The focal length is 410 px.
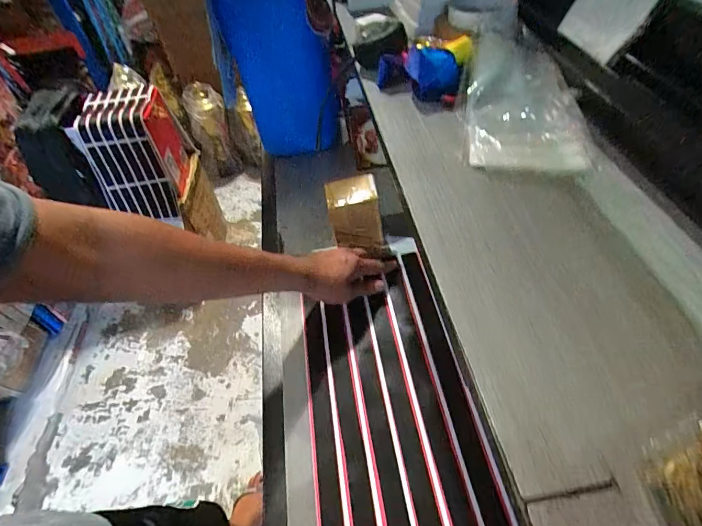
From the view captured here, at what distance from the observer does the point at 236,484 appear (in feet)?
3.925

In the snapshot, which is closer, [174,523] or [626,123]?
[626,123]

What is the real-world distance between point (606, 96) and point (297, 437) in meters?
0.525

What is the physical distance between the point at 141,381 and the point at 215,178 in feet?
4.400

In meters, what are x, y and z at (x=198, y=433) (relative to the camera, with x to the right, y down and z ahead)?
(-0.501, 0.560, 1.328)

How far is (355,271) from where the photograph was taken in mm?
597

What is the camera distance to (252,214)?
7.032 feet

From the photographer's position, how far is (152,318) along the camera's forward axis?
5.585ft

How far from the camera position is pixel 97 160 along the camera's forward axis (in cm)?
144.1

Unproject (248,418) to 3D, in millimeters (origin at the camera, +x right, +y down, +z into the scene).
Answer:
(-337, 511, 1330)

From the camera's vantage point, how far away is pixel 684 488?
0.179 metres

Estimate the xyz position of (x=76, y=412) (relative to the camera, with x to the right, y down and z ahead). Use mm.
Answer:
(-966, 527, 1424)

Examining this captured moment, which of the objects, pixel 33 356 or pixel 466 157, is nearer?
pixel 466 157

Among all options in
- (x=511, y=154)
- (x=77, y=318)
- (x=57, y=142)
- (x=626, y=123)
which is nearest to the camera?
(x=511, y=154)

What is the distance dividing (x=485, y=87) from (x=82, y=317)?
185.4 cm

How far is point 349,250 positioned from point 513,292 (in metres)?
0.319

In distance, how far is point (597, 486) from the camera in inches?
7.82

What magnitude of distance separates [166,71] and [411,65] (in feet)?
8.213

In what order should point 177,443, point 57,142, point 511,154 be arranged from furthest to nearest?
point 57,142, point 177,443, point 511,154

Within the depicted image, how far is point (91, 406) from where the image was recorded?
1.442 meters

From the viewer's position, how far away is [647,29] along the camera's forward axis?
0.371 metres

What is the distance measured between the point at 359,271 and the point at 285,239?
9.29 inches

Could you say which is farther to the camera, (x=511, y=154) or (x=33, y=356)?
(x=33, y=356)
